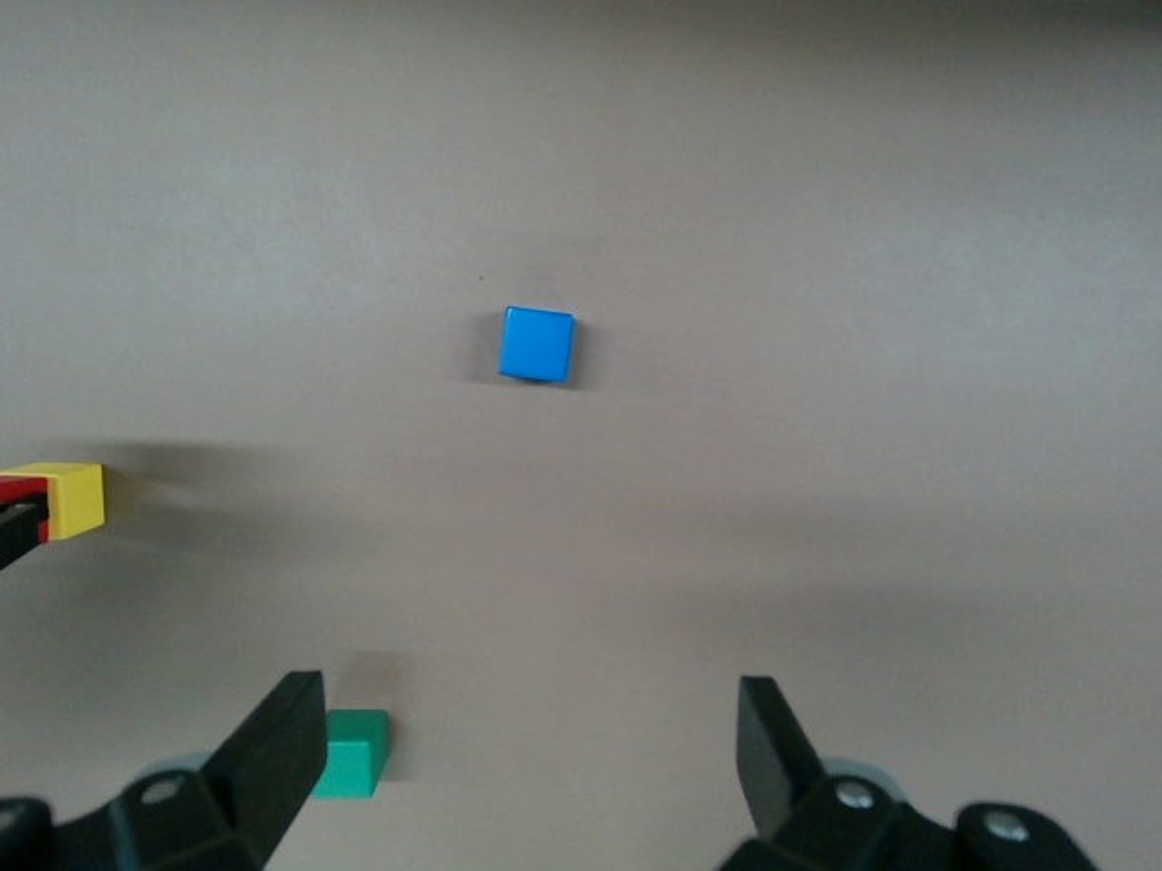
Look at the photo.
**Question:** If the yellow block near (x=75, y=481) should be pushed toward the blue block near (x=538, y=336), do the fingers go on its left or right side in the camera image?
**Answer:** left

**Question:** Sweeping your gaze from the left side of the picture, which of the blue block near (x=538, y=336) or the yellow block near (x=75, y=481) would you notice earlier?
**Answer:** the yellow block

